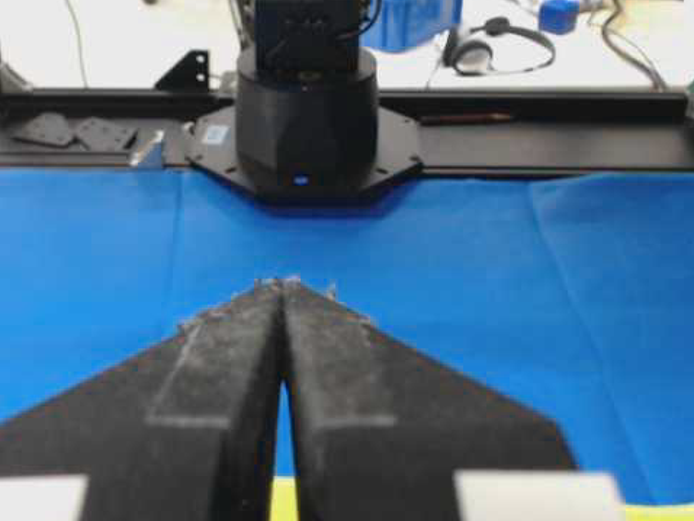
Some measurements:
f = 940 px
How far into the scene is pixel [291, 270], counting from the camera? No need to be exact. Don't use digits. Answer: Seven hundred eighteen millimetres
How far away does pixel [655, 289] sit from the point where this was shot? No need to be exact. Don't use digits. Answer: Seven hundred nine millimetres
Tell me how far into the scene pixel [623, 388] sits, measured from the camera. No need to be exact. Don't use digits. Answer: Six hundred eight millimetres
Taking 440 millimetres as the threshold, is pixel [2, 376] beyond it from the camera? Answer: Yes
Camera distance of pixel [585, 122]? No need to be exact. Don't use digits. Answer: Nine hundred sixty-six millimetres
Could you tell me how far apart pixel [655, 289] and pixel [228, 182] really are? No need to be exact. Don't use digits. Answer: Three hundred fifty-five millimetres
